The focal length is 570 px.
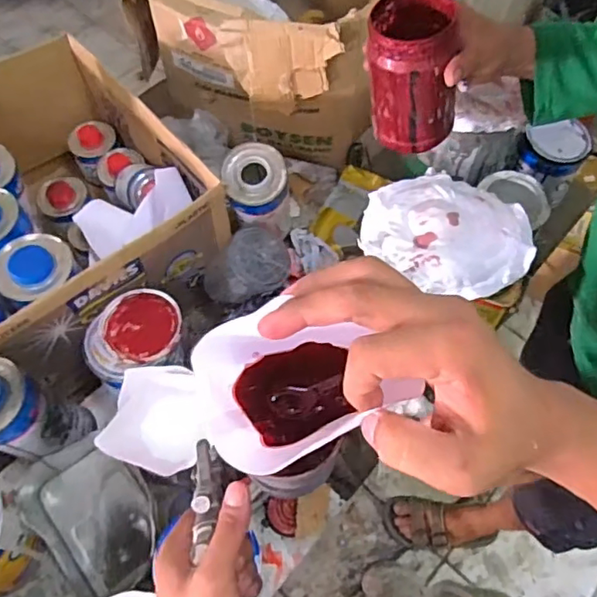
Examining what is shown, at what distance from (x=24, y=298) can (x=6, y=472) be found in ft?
0.850

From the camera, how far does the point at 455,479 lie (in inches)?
9.64

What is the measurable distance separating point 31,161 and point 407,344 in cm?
85.6

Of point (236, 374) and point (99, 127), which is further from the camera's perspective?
point (99, 127)

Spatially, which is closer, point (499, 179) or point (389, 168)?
point (499, 179)

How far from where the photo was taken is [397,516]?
1345 mm

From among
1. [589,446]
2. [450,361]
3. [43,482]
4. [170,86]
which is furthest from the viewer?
[170,86]

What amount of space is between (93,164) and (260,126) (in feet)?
0.899

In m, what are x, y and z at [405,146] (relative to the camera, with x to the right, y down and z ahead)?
(0.125, -0.176, 0.651)

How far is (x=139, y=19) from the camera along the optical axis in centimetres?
84.6

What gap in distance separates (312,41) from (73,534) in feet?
2.223

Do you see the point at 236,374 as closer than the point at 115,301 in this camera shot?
Yes

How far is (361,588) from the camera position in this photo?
1.323m

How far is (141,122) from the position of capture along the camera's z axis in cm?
82.0

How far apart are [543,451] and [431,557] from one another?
1.249 m

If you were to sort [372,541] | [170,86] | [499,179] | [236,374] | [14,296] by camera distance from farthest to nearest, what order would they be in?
[372,541], [170,86], [499,179], [14,296], [236,374]

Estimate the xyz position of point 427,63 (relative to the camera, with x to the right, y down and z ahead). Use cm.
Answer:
(12.7, -23.1, 55.0)

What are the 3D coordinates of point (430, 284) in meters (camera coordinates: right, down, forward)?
(0.128, -0.013, 0.544)

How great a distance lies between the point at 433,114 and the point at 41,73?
573mm

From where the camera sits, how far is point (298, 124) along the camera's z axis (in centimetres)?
89.0

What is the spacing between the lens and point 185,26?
78.9 cm

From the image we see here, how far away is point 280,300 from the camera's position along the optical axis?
0.938 feet

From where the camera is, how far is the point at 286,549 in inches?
27.49
